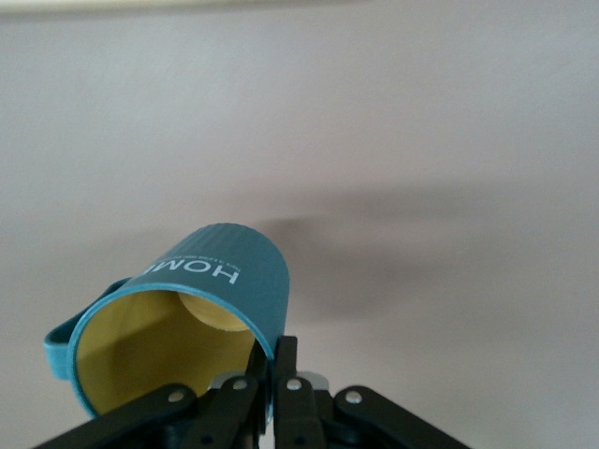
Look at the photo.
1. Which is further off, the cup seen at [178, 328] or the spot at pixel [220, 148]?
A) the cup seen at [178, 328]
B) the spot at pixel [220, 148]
B)
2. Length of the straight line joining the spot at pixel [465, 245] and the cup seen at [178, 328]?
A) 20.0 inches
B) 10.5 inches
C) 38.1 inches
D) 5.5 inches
B)
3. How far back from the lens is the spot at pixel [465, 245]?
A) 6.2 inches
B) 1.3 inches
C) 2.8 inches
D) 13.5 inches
D)
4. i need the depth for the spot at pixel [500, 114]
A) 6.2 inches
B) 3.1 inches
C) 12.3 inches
C)
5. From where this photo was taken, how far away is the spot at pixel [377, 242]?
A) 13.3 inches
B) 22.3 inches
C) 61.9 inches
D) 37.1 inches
A)
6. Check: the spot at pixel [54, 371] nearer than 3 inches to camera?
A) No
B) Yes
A)
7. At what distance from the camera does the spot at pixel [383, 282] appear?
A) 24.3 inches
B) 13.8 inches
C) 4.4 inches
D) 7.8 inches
B)
